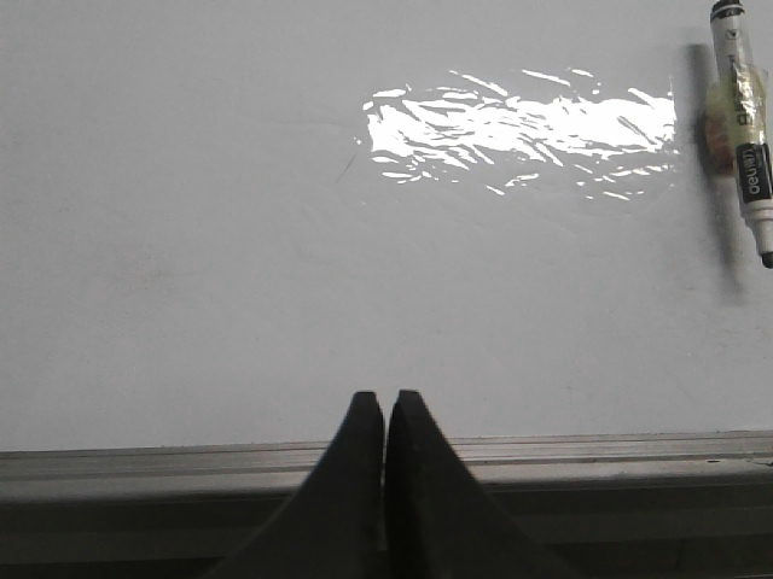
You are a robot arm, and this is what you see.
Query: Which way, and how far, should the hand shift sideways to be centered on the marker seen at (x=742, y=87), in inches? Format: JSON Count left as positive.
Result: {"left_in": -7}
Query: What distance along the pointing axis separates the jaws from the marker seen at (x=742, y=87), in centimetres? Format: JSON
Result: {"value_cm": 20}
